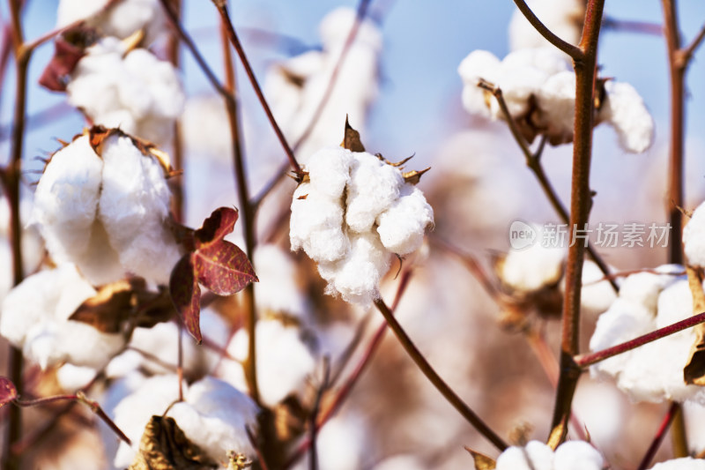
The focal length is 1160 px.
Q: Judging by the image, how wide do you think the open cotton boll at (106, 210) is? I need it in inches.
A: Roughly 2.6 inches.
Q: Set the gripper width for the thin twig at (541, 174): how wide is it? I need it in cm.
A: Close to 0.4 centimetres.
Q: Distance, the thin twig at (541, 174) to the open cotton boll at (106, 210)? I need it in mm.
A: Approximately 186 millimetres.
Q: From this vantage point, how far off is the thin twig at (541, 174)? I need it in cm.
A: 50.7 centimetres.
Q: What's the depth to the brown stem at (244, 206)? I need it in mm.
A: The brown stem at (244, 206) sits about 588 millimetres away.
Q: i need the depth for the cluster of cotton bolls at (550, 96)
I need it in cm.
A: The depth is 50.2 centimetres.
